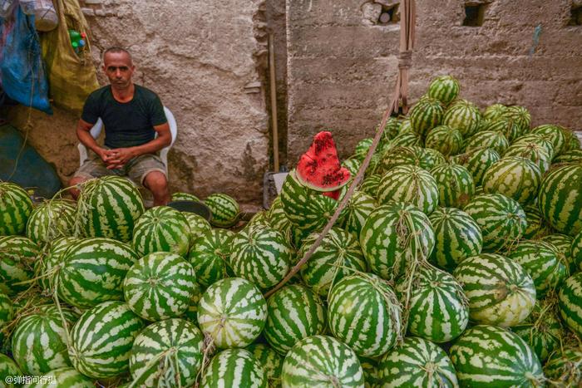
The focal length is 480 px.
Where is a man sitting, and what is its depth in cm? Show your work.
Position in the image: (124, 130)
Opposite edges: (112, 47), (154, 205)
Size in the image = sqrt((154 - 112)^2 + (205 - 47)^2) = 163 px
Real size ≈ 99.8 cm
Depth = focal length * real size / size in the image = 480 * 99.8 / 163 = 293.9 cm
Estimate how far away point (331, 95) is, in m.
3.23
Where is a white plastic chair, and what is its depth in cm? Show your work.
Position in the image: (162, 152)
Opposite edges: (79, 149), (171, 147)
Size in the image = sqrt((171 - 79)^2 + (149 - 147)^2) = 92 px
Real size ≈ 58.8 cm
Depth = focal length * real size / size in the image = 480 * 58.8 / 92 = 306.8 cm
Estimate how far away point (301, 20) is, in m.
3.05
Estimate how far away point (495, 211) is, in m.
1.54
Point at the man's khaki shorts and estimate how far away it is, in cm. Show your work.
Position in the image: (127, 169)
Opposite edges: (76, 170), (163, 166)
Size in the image = sqrt((163 - 76)^2 + (170 - 166)^2) = 87 px
Real size ≈ 52.5 cm
Depth = focal length * real size / size in the image = 480 * 52.5 / 87 = 289.7 cm
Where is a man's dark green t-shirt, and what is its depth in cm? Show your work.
Position in the image: (125, 116)
Opposite edges: (83, 110), (166, 121)
Size in the image = sqrt((166 - 83)^2 + (121 - 110)^2) = 84 px
Real size ≈ 51.7 cm
Depth = focal length * real size / size in the image = 480 * 51.7 / 84 = 295.4 cm
